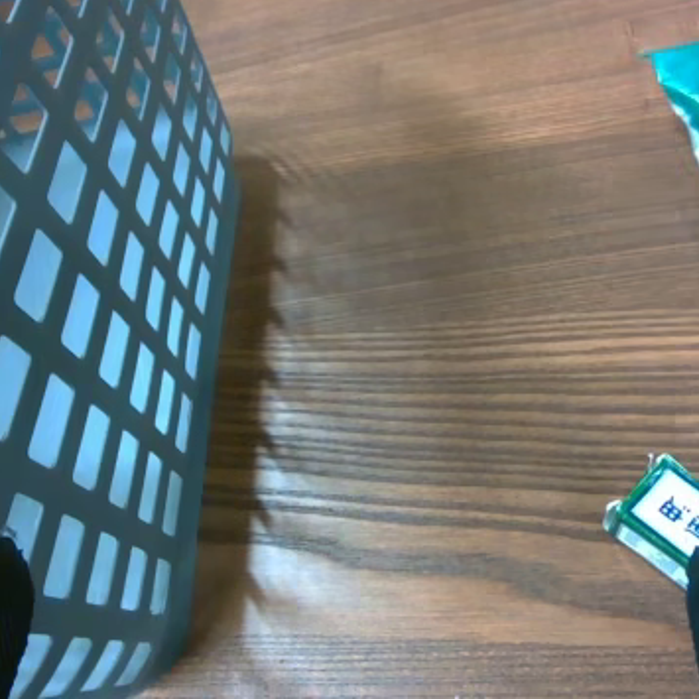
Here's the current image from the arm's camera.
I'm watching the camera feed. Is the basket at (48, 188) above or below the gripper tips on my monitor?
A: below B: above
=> B
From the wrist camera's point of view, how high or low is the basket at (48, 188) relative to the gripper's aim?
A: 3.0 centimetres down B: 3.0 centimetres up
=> B
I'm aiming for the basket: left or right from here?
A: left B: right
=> A
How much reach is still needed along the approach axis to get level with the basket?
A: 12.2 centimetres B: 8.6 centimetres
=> A
